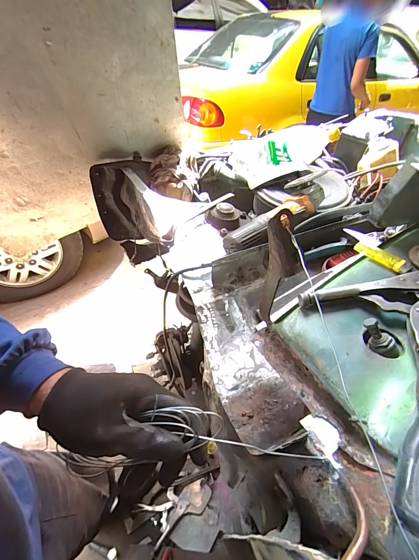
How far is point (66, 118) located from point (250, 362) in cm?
76.0

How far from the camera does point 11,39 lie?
1.911ft

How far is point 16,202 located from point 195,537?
1.282 meters

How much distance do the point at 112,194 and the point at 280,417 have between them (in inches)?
33.25

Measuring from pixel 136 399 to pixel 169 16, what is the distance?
814 millimetres

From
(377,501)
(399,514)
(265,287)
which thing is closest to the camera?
(399,514)

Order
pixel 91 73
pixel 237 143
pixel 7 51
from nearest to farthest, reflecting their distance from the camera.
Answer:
pixel 7 51 → pixel 91 73 → pixel 237 143

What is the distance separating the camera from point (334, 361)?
0.327 metres

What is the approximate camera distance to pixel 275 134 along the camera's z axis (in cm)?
81.7

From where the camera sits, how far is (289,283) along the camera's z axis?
0.563 m

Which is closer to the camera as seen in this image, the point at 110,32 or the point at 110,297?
the point at 110,32

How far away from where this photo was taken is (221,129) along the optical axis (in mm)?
2419

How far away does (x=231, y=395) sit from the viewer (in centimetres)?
45.5

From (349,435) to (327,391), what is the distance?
43 millimetres

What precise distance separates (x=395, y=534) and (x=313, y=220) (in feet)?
1.610

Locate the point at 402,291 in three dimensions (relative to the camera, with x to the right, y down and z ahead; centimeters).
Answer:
(24.9, 1.4, 37.7)

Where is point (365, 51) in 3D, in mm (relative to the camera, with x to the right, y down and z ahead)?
(1111, -1628, 2089)

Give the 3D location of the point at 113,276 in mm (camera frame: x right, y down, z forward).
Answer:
(-689, -26, 2097)

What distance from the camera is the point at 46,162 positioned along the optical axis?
839 millimetres

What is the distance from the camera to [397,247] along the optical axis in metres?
0.459

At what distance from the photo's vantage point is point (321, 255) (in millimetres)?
578

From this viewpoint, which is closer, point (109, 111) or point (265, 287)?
point (265, 287)

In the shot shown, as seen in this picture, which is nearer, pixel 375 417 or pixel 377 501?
pixel 377 501
